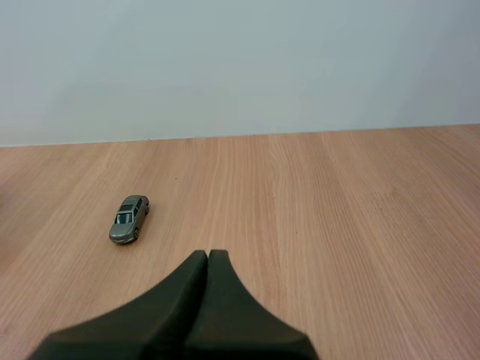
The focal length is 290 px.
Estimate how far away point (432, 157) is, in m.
0.390
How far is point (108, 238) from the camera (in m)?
0.308
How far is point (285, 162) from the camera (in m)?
0.407
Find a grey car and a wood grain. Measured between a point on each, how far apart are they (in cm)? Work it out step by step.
Grey car: at (133, 209), depth: about 31.1 cm
Wood grain: at (349, 229), depth: about 29.5 cm
Difference in the image plane: about 22.6 cm
Depth difference = 31.1 - 29.5 = 1.6 cm
Straight-line distance = sqrt(difference in the image plane^2 + depth difference^2) = sqrt(22.6^2 + 1.6^2) = 22.7 cm
